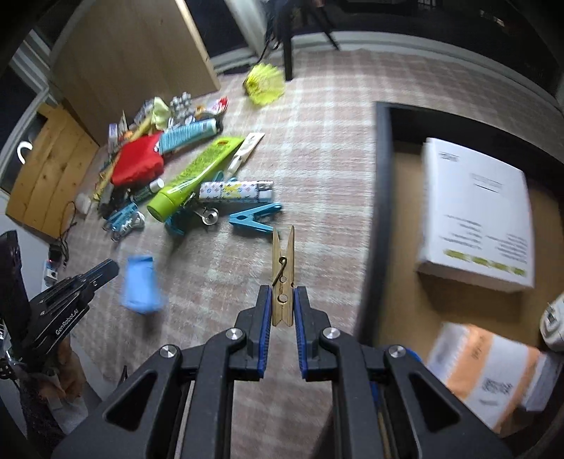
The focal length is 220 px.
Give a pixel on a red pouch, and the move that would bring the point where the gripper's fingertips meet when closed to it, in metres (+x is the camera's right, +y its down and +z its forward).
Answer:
(139, 160), offset (-0.231, -0.157, 0.152)

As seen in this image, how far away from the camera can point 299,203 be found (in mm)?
216

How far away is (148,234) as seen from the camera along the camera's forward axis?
0.876ft

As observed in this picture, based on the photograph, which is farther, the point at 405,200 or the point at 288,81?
the point at 288,81

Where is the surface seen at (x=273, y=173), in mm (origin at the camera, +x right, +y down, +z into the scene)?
(-10, -70, 238)

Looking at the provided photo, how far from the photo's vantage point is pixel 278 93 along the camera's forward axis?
0.289 meters

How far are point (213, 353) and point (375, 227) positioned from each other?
12.6 cm

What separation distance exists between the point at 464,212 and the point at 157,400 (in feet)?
0.699

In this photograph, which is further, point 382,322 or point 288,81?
point 288,81

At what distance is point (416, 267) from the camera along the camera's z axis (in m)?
0.156

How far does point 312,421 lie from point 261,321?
0.143 meters

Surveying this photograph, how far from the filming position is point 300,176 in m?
0.227

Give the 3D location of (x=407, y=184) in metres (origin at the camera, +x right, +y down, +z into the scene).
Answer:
(0.126, -0.052, 0.189)

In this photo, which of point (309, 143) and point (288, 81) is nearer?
point (309, 143)

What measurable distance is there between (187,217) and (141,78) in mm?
373

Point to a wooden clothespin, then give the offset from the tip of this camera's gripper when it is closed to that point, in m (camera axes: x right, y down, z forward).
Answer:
[283,263], offset (0.000, -0.020, -0.003)

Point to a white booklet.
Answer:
[476, 212]

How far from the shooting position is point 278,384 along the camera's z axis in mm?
161

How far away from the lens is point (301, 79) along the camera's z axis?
0.970 feet

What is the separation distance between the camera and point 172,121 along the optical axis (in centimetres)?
32.3

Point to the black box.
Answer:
(382, 177)

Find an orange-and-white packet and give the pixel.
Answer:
(486,370)
